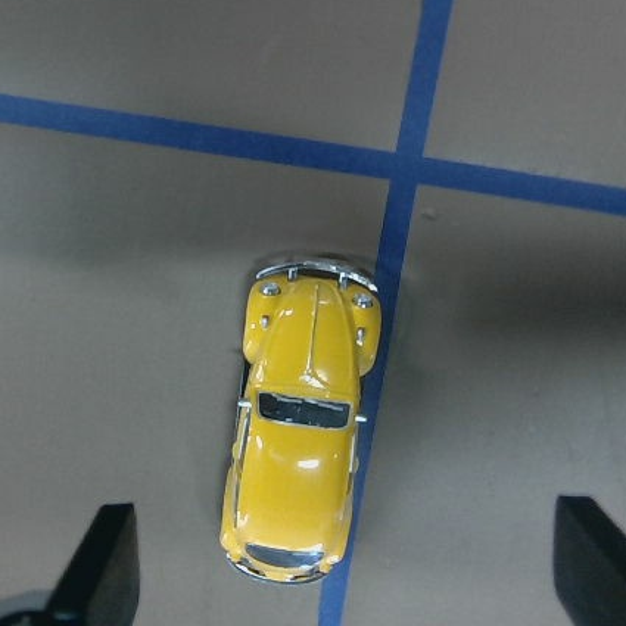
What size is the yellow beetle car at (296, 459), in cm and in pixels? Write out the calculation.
Physical span ≈ 12.0 cm
Endpoints: (282, 583), (320, 259)
Span in the image = √((320 − 282)² + (583 − 259)²) = 326 px
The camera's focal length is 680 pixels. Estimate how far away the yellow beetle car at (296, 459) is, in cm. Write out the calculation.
Distance = focal length × physical span ÷ span in the image = 680 × 12.0 ÷ 326 = 25.0 cm
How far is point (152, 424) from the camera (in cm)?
26.3
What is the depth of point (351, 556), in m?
0.273
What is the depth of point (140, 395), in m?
0.261
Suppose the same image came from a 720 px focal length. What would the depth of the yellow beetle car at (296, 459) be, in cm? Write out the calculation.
Distance = focal length × physical span ÷ span in the image = 720 × 12.0 ÷ 326 = 26.5 cm
